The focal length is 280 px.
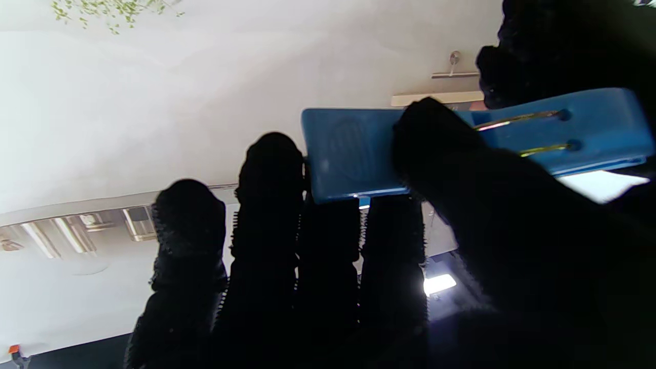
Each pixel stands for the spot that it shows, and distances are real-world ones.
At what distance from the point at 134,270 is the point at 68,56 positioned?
55.6cm

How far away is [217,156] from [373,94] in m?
0.42

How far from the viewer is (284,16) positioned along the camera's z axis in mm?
566

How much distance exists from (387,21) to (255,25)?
0.29 m

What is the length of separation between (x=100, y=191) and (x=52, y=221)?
5.40 inches

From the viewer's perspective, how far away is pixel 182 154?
65.3 centimetres

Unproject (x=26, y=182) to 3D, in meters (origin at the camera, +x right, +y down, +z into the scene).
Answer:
(-0.624, -0.002, 0.588)

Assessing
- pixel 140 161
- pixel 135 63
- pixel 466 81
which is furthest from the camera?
pixel 466 81

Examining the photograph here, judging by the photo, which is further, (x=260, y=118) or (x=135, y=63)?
(x=260, y=118)

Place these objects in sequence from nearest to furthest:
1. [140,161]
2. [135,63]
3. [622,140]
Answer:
[622,140] < [135,63] < [140,161]

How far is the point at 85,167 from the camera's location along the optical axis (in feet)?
1.99

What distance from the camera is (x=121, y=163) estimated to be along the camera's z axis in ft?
2.05

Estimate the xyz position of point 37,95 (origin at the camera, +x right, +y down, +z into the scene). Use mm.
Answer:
(-526, -165, 515)

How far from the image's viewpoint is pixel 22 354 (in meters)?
0.78

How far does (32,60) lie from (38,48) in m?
0.03

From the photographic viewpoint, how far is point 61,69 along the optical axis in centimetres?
50.5

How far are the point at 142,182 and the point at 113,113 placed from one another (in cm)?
17.0

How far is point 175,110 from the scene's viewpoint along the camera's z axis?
1.973 feet

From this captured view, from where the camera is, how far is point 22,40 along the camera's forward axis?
0.46 m

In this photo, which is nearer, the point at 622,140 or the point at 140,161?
the point at 622,140

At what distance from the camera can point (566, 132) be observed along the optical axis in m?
0.11

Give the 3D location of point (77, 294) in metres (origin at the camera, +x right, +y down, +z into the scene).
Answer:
(-0.668, 0.308, 0.765)

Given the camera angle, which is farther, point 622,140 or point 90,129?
point 90,129
